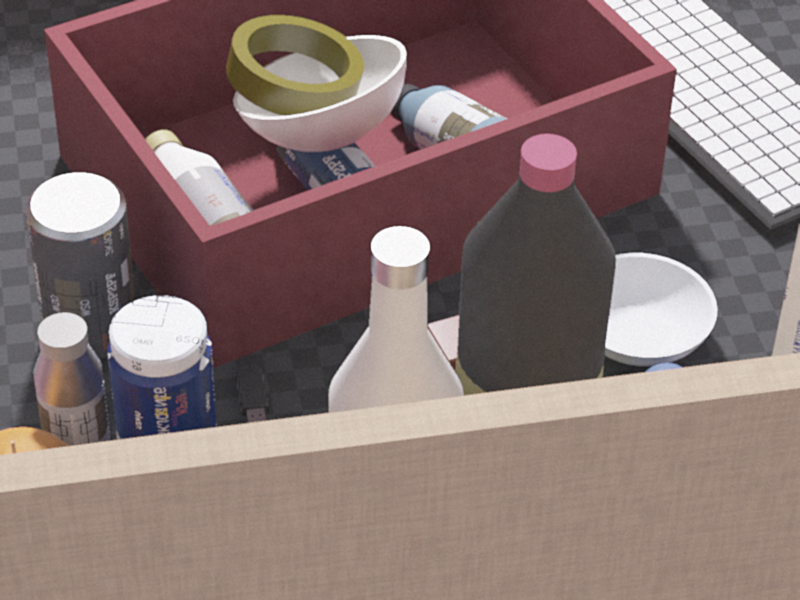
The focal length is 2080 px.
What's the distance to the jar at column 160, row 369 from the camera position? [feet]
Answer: 4.1 feet
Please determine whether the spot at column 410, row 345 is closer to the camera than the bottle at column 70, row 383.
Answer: yep
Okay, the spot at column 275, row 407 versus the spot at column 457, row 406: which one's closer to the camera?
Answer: the spot at column 457, row 406
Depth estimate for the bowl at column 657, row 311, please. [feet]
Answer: 4.9 feet
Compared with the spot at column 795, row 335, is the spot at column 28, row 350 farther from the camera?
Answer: yep
